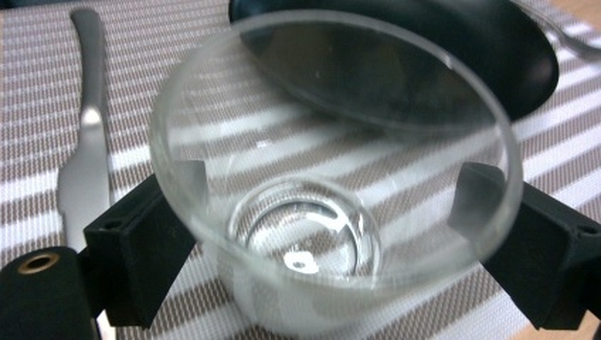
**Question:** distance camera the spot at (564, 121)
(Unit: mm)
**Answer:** around 191 mm

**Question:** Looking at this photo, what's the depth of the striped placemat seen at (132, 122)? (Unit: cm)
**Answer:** around 16.3 cm

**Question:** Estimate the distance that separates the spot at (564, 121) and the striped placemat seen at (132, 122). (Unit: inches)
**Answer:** around 10.1 in

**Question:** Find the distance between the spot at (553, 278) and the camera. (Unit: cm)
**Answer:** around 6.3 cm

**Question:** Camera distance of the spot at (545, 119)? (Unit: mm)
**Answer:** around 190 mm

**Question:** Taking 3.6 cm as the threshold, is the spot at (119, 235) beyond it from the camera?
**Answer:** yes

